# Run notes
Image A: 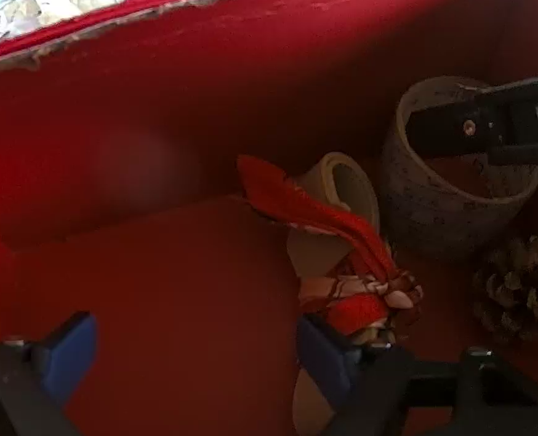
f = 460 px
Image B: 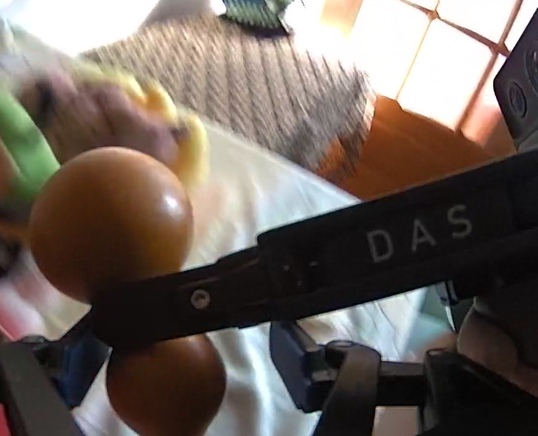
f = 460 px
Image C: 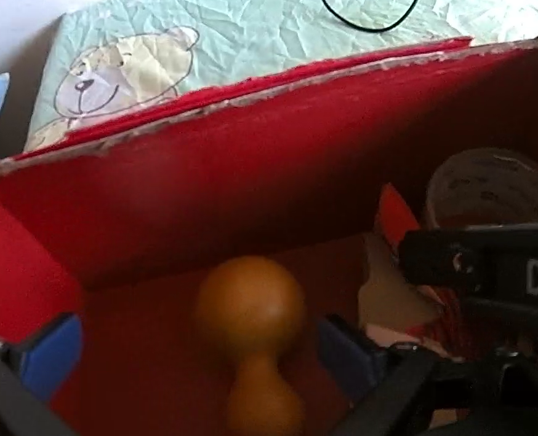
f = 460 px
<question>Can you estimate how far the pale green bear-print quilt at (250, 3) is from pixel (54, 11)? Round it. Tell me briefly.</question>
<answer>Somewhere around 27 cm.</answer>
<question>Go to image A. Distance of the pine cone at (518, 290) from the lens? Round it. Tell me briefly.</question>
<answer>The camera is 19 cm from the pine cone at (518, 290).</answer>
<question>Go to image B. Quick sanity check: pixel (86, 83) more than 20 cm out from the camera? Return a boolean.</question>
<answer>True</answer>
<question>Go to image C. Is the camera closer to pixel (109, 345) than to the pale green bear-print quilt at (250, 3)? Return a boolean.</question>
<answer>True</answer>
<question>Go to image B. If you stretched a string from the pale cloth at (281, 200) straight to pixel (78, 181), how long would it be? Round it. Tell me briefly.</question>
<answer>It comes to 36 cm.</answer>
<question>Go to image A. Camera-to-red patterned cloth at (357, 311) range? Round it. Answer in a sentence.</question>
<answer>The camera is 19 cm from the red patterned cloth at (357, 311).</answer>
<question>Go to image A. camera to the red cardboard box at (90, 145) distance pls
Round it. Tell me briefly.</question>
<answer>Estimated at 18 cm.</answer>
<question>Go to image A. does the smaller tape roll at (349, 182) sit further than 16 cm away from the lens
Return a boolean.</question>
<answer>True</answer>
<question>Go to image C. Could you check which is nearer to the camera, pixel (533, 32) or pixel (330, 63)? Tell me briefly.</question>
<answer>Pretty sure it's pixel (330, 63).</answer>
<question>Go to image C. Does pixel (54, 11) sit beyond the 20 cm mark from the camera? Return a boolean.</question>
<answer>True</answer>
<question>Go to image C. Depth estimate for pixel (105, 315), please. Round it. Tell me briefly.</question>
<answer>Roughly 27 cm.</answer>
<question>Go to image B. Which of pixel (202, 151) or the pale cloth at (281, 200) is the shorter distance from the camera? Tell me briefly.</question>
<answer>Pixel (202, 151) is closest.</answer>
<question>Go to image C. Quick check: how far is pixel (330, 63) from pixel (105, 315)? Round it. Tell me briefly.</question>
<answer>About 20 cm, straight-line.</answer>
